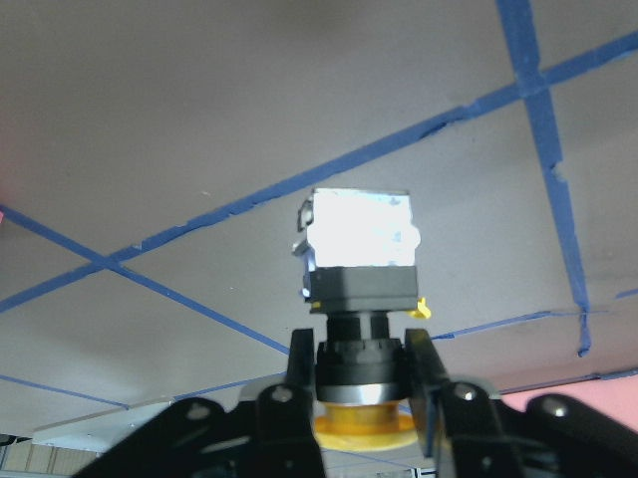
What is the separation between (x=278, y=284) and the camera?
1.004ft

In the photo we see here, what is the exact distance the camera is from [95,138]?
0.628 ft

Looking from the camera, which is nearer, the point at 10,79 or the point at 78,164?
the point at 10,79

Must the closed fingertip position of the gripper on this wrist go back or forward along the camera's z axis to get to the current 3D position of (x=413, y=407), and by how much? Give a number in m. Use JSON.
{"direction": "back", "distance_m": 0.025}

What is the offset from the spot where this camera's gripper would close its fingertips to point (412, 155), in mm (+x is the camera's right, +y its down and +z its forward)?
(27, -76, 51)

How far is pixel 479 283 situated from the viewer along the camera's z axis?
1.056ft

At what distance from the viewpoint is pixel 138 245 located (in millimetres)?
258

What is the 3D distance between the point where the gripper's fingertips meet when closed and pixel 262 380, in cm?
34.6

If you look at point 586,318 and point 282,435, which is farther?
point 586,318

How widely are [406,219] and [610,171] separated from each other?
147mm

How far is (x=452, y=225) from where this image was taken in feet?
0.850

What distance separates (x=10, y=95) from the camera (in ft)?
0.562

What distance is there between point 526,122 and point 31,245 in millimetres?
257

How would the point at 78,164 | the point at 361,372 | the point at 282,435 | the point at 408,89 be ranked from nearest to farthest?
the point at 282,435 → the point at 361,372 → the point at 408,89 → the point at 78,164

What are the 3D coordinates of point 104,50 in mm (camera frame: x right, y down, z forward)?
(-76, -64, 158)

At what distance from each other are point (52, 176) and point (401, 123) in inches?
6.14

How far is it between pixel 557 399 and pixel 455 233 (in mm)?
169

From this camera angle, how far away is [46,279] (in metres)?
0.283

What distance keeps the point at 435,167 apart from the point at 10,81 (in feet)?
0.569

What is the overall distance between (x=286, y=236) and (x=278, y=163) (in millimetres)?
60

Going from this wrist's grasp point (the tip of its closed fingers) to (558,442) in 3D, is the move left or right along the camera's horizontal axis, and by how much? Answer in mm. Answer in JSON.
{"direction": "right", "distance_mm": 36}

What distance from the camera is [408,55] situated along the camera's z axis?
166mm

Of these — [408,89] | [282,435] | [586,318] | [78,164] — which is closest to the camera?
[282,435]

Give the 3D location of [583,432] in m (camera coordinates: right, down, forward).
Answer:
(0.052, 0.039, 0.094)

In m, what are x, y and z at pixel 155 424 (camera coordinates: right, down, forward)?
(-0.037, 0.040, 0.099)

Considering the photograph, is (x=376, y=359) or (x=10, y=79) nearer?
(x=376, y=359)

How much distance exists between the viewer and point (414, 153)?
20.9 cm
